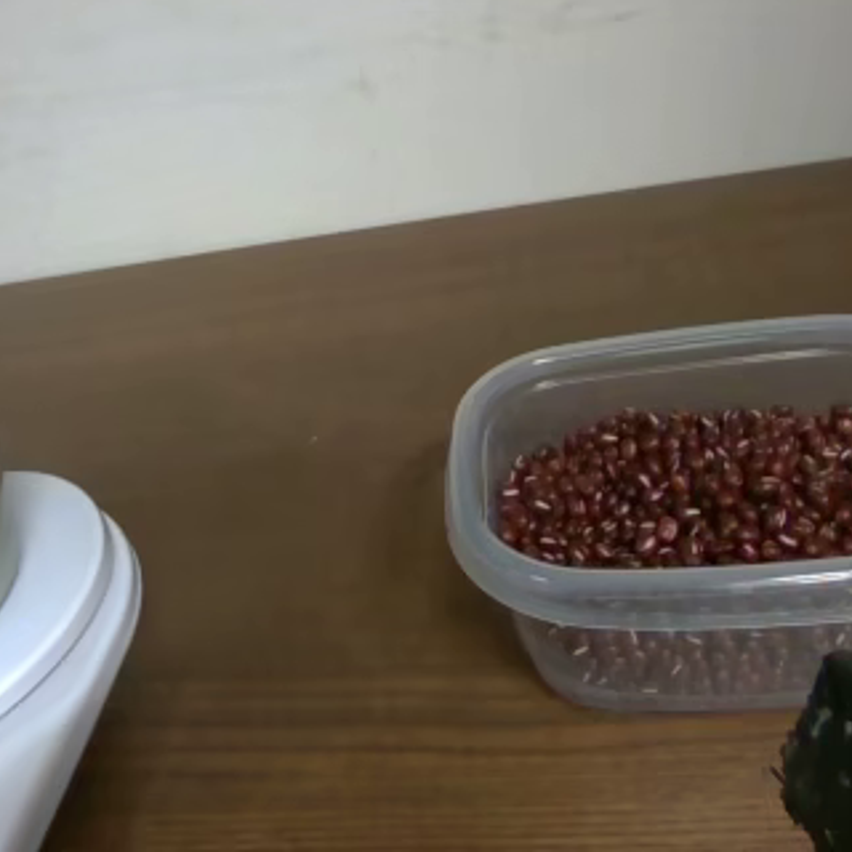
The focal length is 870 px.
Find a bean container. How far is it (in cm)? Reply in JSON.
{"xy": [664, 640], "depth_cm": 22.5}
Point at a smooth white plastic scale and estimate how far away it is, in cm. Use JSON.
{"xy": [43, 656], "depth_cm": 27.7}
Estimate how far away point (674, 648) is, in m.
0.23
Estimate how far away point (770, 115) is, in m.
0.56
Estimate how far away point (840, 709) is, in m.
0.09
